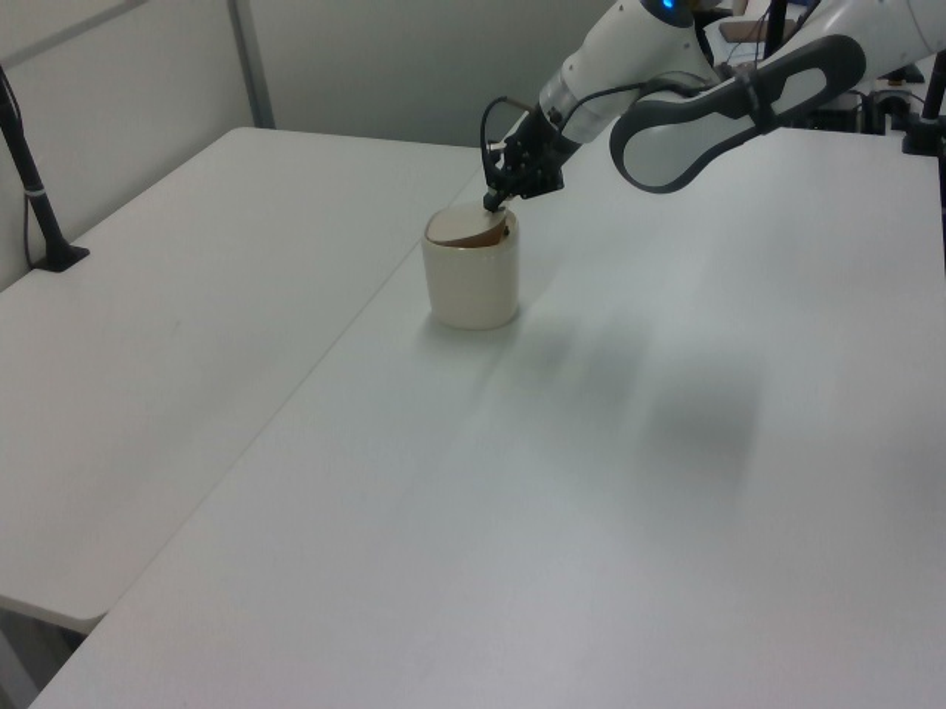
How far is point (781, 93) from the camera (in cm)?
86.4
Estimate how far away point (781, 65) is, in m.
0.85
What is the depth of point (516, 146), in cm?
110.7
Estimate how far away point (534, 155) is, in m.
1.09
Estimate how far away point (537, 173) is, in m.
1.14
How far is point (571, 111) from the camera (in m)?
1.03
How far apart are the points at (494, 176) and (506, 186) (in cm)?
2.6
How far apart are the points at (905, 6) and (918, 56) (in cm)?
6.0
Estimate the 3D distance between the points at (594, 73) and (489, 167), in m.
0.20
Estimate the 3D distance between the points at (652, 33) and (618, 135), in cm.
10.9
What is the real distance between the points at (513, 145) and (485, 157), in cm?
3.8
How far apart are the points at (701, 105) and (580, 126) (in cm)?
17.7
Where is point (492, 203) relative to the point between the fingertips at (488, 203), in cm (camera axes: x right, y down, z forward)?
0.6, 0.3, -1.7
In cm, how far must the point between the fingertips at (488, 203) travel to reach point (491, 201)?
2.0
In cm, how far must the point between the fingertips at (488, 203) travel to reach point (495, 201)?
2.1
